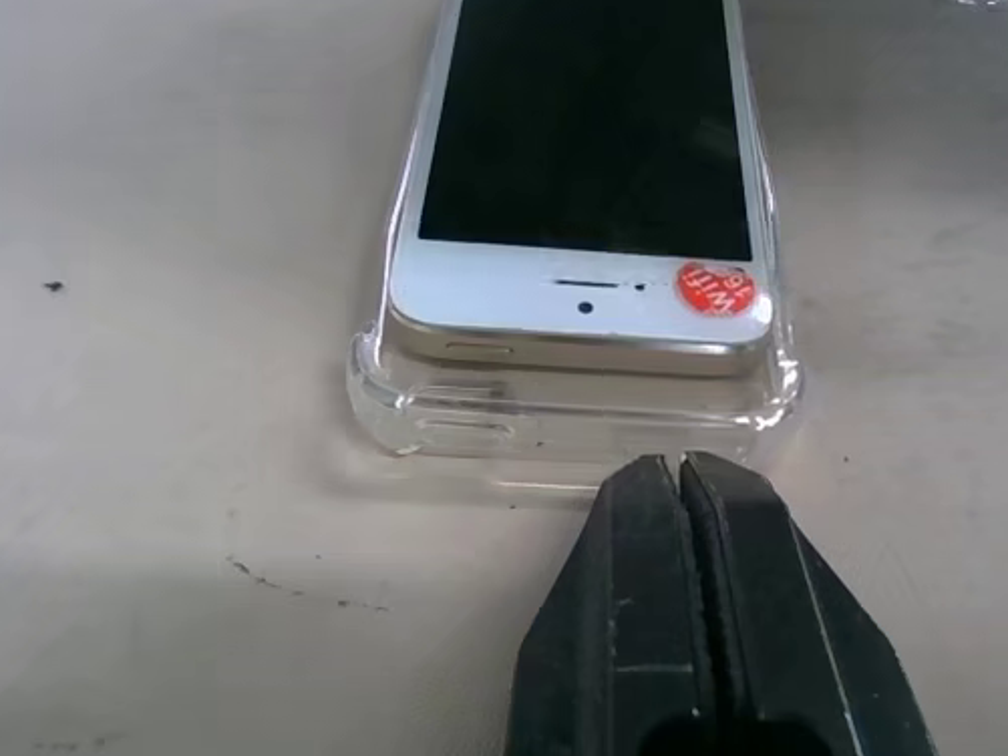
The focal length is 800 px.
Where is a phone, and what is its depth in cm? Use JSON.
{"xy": [584, 220], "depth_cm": 11.4}
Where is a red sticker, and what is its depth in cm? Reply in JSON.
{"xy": [713, 290], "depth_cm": 10.8}
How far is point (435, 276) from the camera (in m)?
0.104
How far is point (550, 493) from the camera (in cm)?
10.9
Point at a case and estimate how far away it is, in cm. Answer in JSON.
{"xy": [548, 427], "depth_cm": 10.6}
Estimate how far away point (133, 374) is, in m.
0.111
